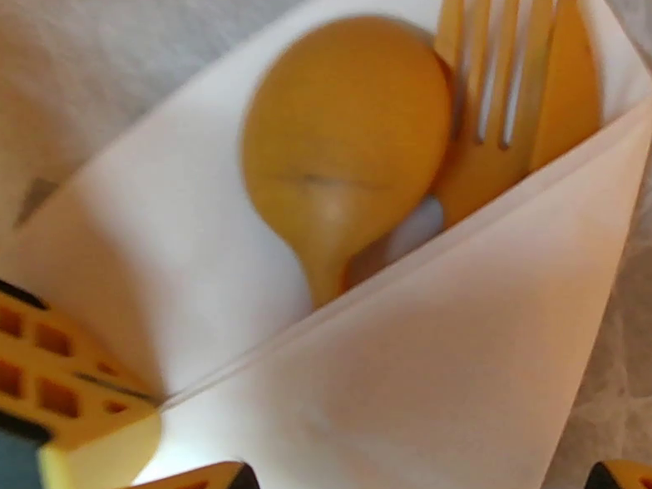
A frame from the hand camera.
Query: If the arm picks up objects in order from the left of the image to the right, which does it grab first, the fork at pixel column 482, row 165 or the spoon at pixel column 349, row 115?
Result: the spoon
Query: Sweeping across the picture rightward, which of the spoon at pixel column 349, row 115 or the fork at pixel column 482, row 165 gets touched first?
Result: the spoon
